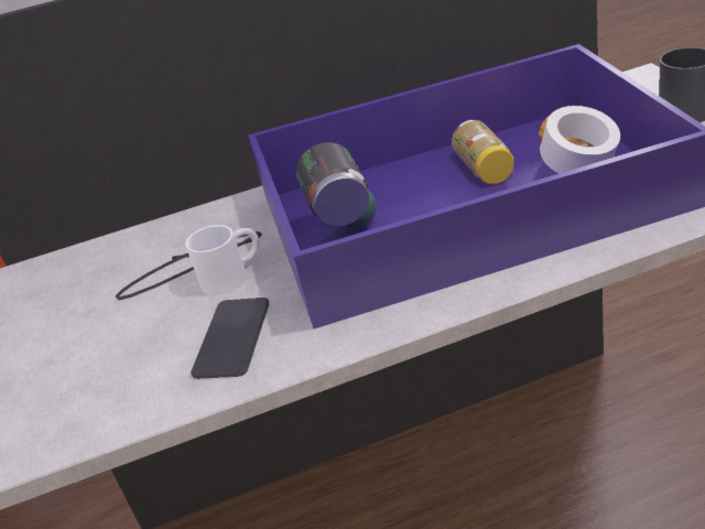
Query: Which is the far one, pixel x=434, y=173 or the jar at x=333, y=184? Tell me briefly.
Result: Pixel x=434, y=173 is the farther one.
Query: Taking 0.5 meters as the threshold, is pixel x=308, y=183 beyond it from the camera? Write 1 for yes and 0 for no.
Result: 1
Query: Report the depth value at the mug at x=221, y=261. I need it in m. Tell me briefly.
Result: Approximately 1.22 meters.
